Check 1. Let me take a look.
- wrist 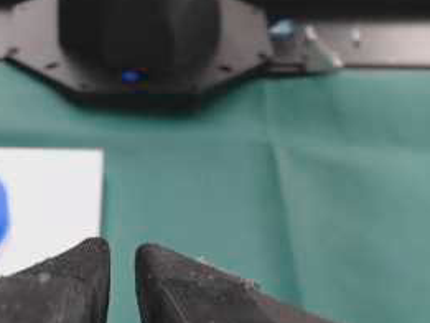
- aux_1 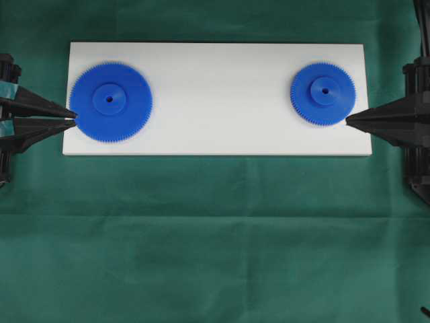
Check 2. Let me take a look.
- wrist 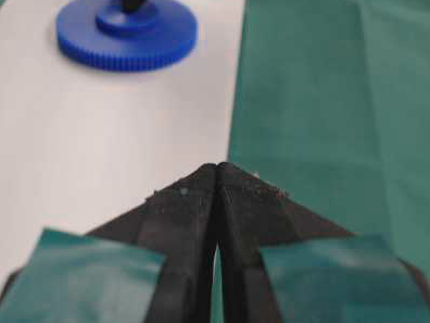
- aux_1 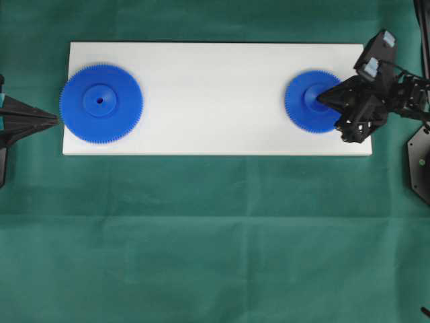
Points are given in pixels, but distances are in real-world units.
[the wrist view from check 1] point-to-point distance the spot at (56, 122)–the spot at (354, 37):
30.0 centimetres
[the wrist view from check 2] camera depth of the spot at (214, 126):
51.7 centimetres
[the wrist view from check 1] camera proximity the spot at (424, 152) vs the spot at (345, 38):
the spot at (424, 152)
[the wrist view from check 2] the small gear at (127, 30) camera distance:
58.3 centimetres
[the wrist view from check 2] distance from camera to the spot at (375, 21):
68.1 centimetres
